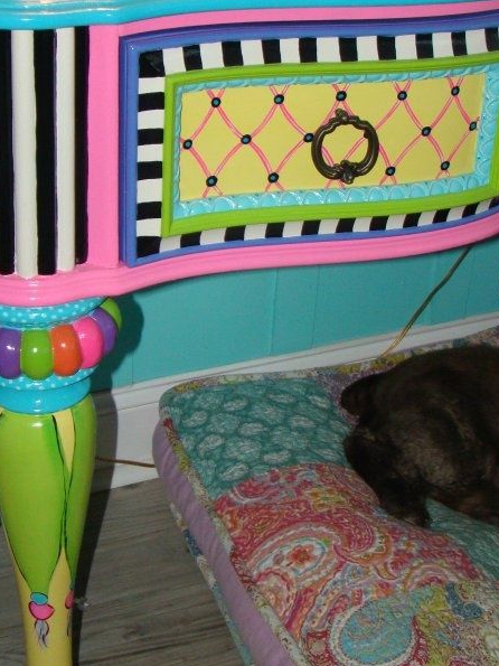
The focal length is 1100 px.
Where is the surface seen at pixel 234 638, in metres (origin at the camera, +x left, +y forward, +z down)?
(0.02, 1.27, 0.34)

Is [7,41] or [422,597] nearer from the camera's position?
[7,41]

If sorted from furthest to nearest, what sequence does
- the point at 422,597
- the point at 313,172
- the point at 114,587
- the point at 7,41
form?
the point at 114,587
the point at 422,597
the point at 313,172
the point at 7,41

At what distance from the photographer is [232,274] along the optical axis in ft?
4.97

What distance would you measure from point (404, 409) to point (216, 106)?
0.59 meters

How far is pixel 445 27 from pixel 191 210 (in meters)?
0.25

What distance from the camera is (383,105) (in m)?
0.90

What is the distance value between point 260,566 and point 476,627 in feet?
0.76

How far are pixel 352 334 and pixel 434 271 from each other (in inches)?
6.3

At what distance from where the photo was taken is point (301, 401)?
4.83ft

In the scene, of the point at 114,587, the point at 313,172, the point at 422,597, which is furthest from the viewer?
the point at 114,587

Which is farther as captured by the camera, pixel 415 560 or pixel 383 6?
pixel 415 560

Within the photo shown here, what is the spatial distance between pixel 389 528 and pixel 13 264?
58 cm

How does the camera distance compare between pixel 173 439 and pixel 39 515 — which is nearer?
pixel 39 515

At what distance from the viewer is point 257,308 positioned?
1.58 metres

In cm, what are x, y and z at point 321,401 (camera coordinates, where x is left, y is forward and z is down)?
(-10, 149, 9)

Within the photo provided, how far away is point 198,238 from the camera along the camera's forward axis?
900 mm

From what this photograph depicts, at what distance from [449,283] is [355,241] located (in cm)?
80

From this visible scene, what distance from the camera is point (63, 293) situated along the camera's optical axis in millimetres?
861

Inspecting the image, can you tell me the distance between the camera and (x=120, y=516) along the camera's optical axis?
4.93 feet

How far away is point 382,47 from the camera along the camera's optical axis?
0.87m

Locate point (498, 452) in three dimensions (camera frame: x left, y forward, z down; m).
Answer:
(-0.29, 1.32, 0.14)

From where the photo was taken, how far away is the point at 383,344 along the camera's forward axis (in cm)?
171
